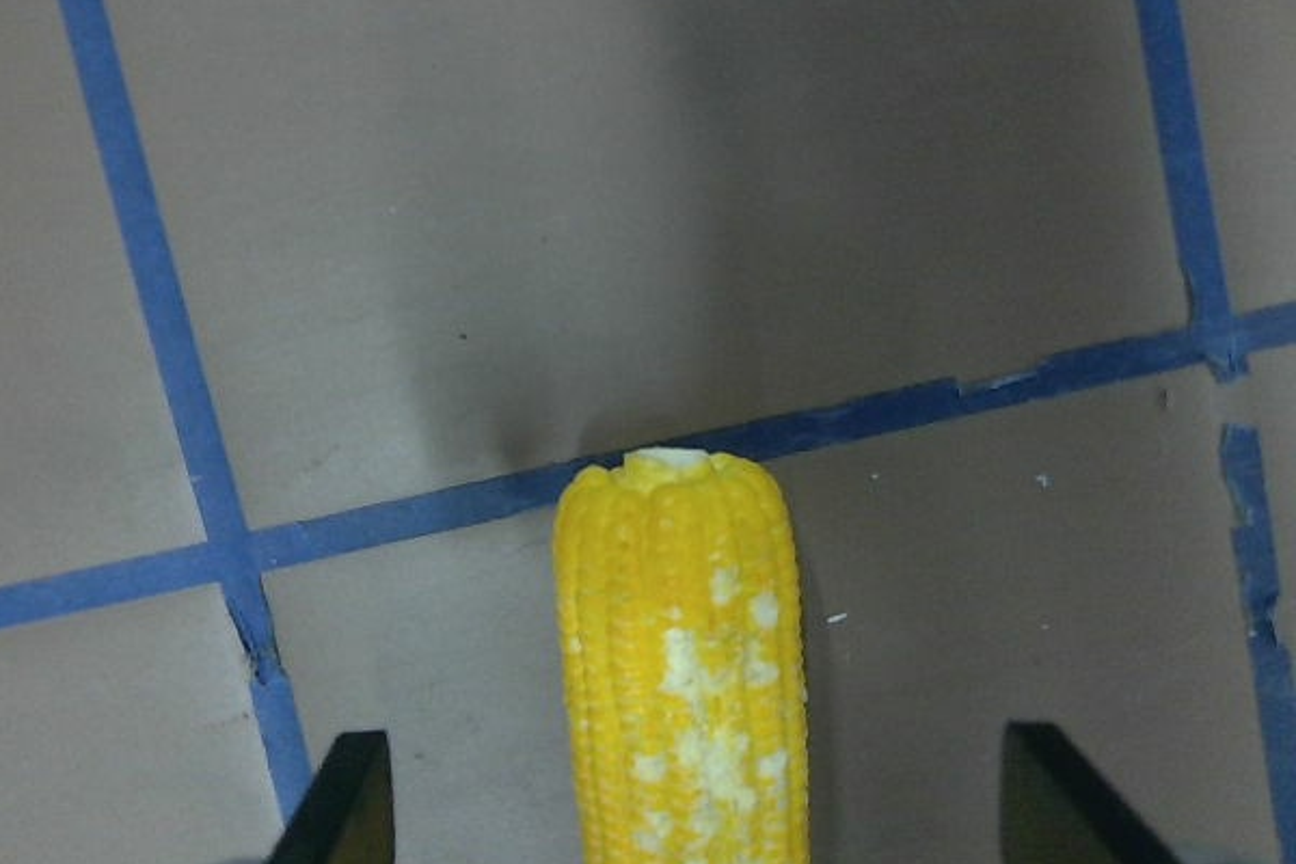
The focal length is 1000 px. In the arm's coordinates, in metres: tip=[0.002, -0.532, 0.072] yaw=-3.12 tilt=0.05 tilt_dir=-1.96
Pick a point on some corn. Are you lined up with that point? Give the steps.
Corn: pixel (679, 614)
Where the gripper would land: (674, 684)
Error right in the image ≈ 0.001 m
Error up in the image ≈ 0.013 m
Image right, in the arm's axes = (cos(yaw), sin(yaw)) = (cos(-3.12), sin(-3.12)) = (-1.000, -0.022)
Image up, in the arm's axes = (-sin(yaw), cos(yaw)) = (0.022, -1.000)
Move = error right × image right + error up × image up = 0.001 × (-1.000, -0.022) + 0.013 × (0.022, -1.000) = (-0.001, -0.013) m
New position = tip + move = (0.002, -0.532) + (-0.001, -0.013) = (0.001, -0.545) m
Distance to move = √((-0.001)² + (-0.013)²) = 0.013 m
Lined up (within 0.02 m)? 0.013 < 0.02, so yes
